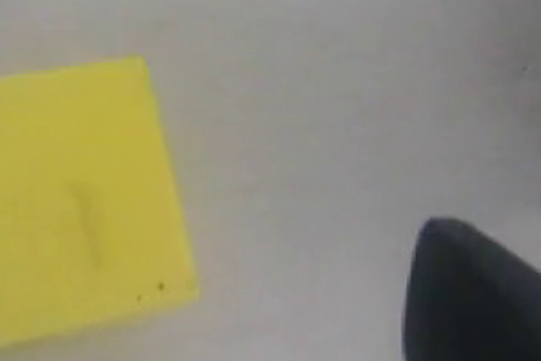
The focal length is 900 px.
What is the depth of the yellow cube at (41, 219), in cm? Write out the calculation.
True span ≈ 6.0 cm
Endpoints: (16, 74), (62, 334)
Apparent span = sqrt((62 - 16)^2 + (334 - 74)^2) = 264 px
Depth = focal length * true span / apparent span = 900 * 6.0 / 264 = 20.5 cm
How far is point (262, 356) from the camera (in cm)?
25.8
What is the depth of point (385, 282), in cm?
27.1
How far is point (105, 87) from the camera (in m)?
0.215
